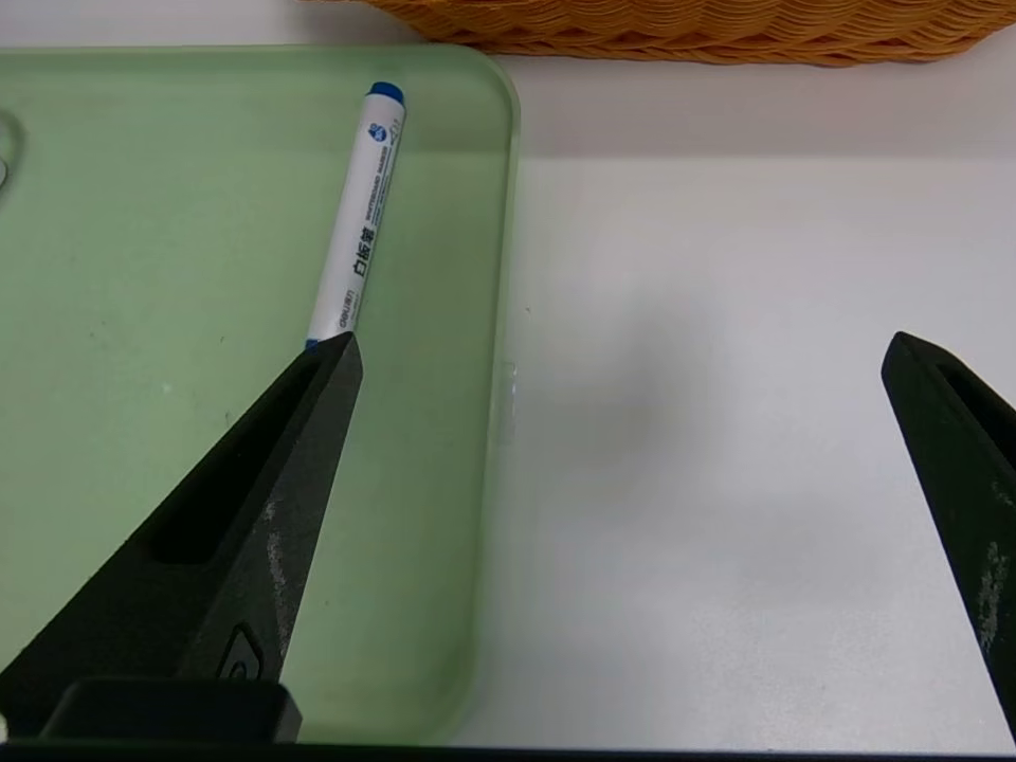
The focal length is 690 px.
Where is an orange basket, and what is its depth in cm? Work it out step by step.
Position in the image: (834, 33)
Opposite edges: (419, 32), (993, 32)
Apparent size = 993 - 419 = 574 px
True size: about 22.0 cm
Depth = focal length * true size / apparent size = 690 * 22.0 / 574 = 26.4 cm
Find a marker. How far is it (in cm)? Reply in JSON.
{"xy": [382, 109], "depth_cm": 27.6}
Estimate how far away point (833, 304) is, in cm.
26.4
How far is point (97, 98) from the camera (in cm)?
31.3
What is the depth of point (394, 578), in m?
0.253
